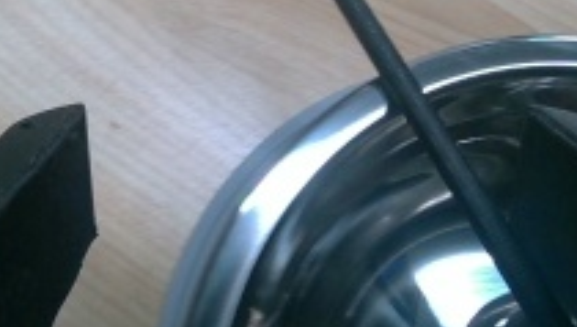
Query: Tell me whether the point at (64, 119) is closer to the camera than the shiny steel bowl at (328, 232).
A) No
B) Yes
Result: B
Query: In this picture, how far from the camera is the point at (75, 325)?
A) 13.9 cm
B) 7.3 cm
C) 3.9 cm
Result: A
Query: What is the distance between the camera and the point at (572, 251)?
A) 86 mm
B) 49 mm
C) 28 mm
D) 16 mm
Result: A
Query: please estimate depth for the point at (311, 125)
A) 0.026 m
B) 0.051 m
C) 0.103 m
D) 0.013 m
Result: C
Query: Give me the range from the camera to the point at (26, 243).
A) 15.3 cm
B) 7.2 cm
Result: B
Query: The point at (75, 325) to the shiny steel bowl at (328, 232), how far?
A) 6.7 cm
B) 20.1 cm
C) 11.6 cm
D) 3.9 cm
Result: A
